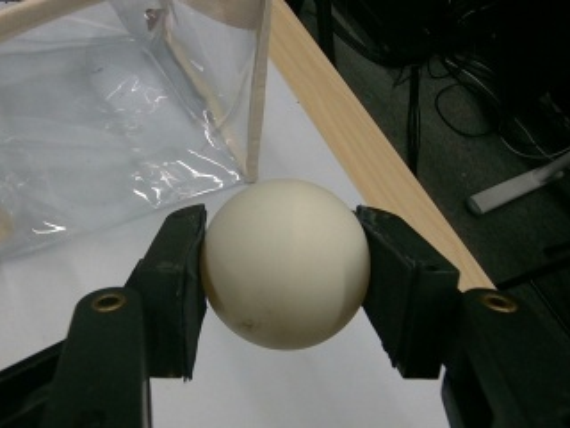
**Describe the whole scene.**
A black two-jawed gripper holds an off-white ball above a white surface with a light wood edge. Behind it is a wooden frame with clear plastic sheeting. To the right, a dark floor with black cables can be seen.

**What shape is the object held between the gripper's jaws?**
Round, like a sphere.

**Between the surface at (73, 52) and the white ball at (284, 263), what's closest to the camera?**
The white ball at (284, 263).

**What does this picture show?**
A black gripper is holding an off-white ball over a white tabletop, near a wooden frame covered in clear plastic.

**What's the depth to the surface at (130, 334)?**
58 mm.

